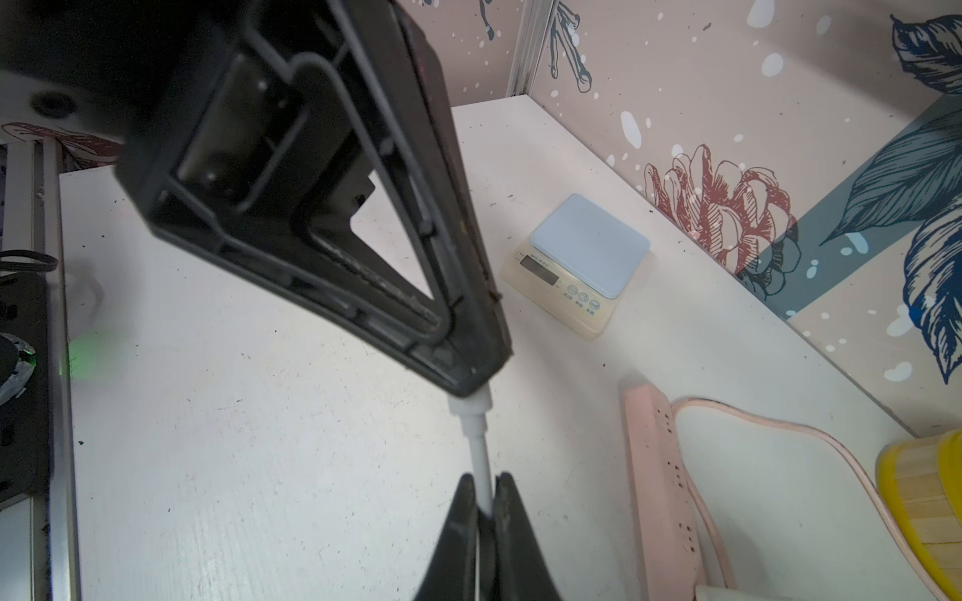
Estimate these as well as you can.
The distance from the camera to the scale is 402 millimetres.
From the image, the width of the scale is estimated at 124 millimetres.
